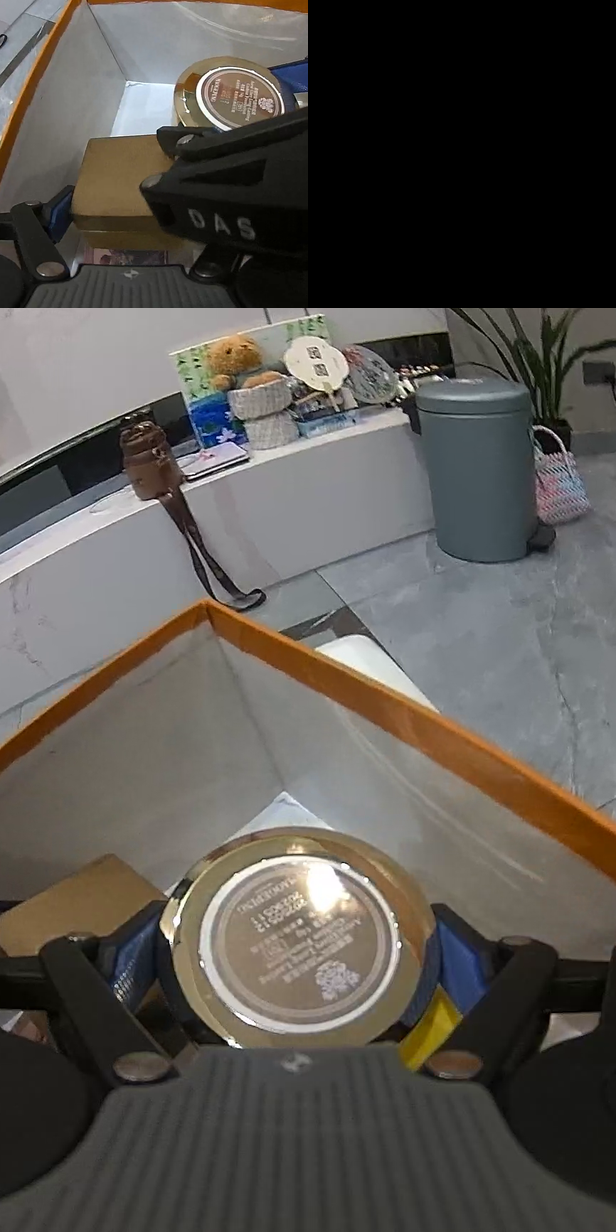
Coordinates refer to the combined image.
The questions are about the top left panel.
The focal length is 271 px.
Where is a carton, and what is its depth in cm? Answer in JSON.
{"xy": [119, 175], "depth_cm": 12.9}
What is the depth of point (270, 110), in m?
0.12
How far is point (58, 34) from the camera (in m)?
0.15
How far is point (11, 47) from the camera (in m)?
0.99
